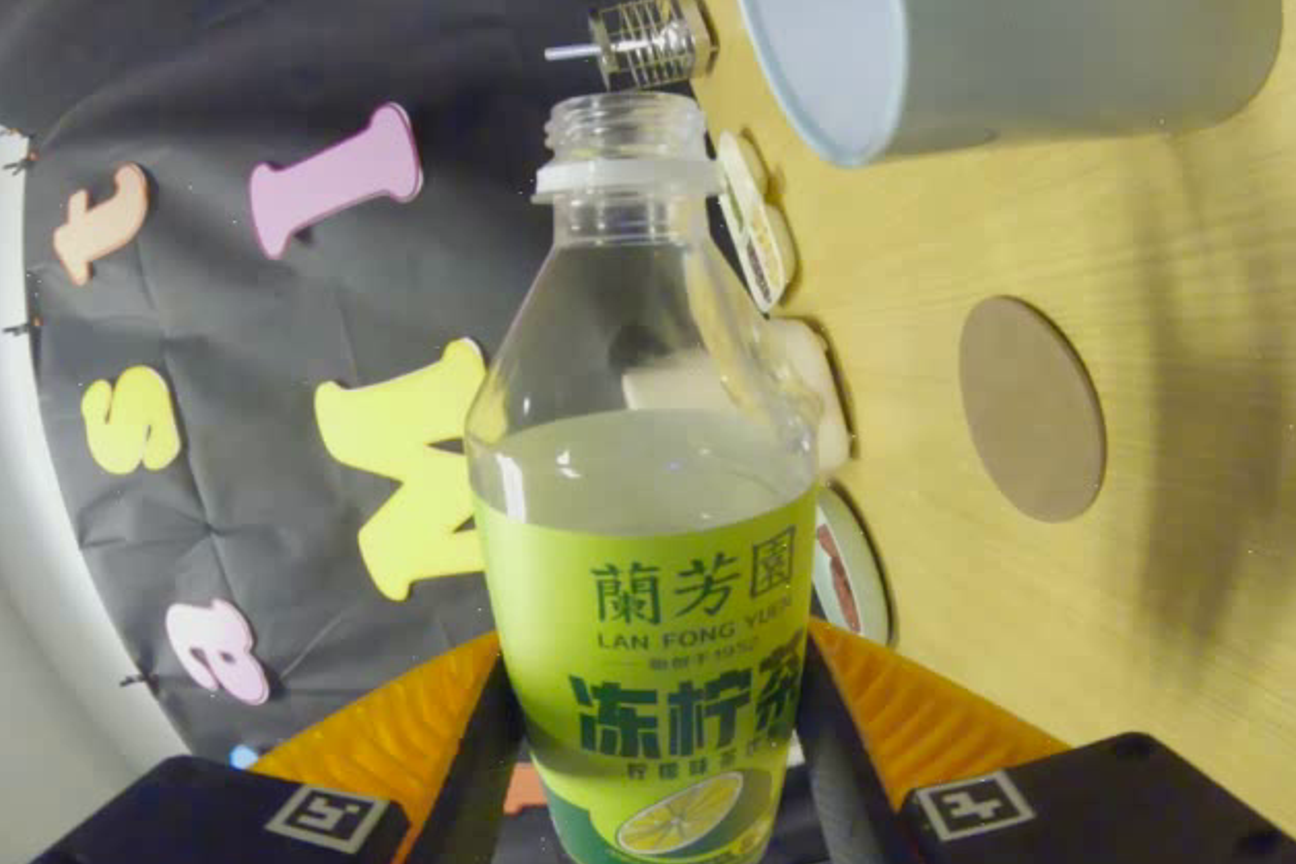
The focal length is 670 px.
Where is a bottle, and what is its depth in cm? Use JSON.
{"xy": [644, 417], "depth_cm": 9.8}
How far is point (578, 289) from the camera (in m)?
0.10
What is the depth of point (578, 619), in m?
0.10
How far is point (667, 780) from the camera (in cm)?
10.2
